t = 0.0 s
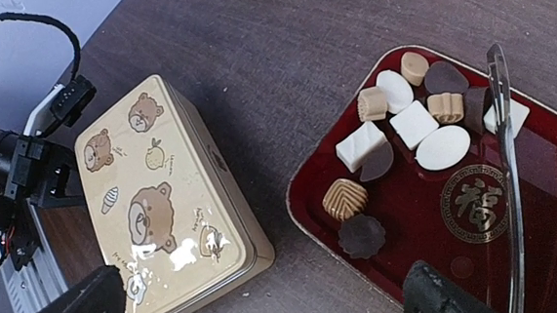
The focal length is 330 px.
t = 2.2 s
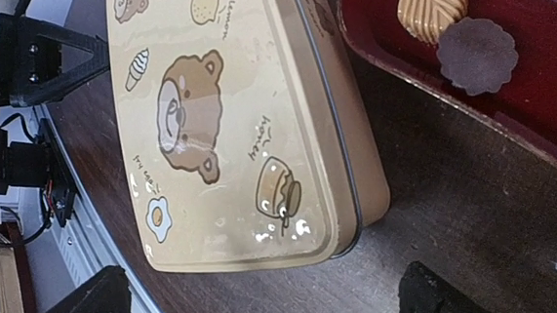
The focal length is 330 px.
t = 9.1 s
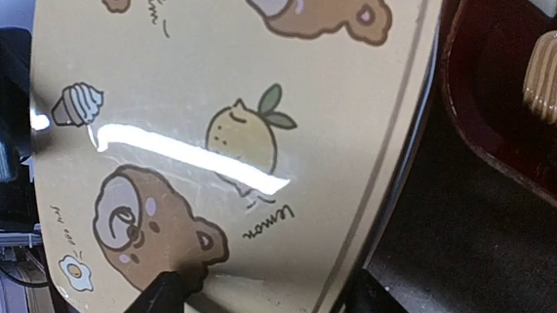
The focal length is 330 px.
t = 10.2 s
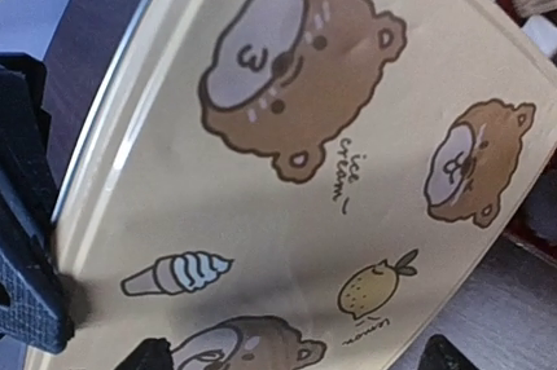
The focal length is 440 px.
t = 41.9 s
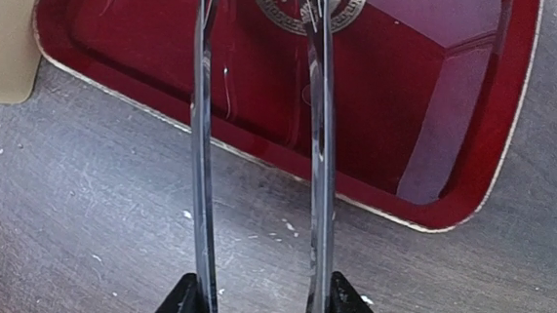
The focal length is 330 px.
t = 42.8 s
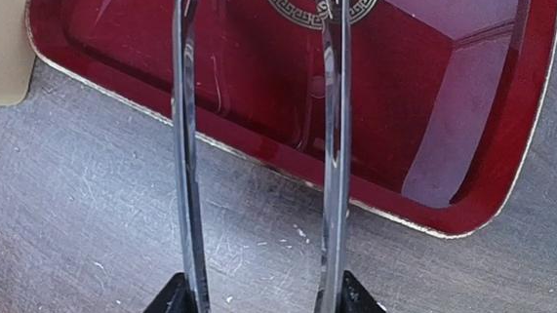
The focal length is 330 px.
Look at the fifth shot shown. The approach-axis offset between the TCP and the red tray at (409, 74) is 7.9 cm.
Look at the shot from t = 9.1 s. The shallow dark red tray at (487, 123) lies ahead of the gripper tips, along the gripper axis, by 2.2 cm.
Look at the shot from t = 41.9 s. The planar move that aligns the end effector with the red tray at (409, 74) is 7.1 cm right and 4.4 cm up.
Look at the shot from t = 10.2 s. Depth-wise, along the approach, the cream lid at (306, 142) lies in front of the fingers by 1.3 cm.
